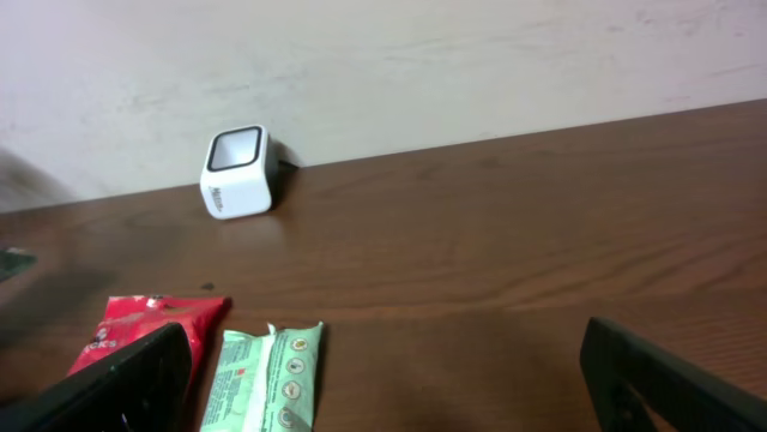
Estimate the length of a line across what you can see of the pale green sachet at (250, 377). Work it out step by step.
Actual size: about 7.0 cm
Endpoints: (215, 377), (313, 377)
Apparent size = 313 - 215 = 98 px
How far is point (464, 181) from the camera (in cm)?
50.0
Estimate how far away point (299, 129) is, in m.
0.60
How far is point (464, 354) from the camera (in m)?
0.28
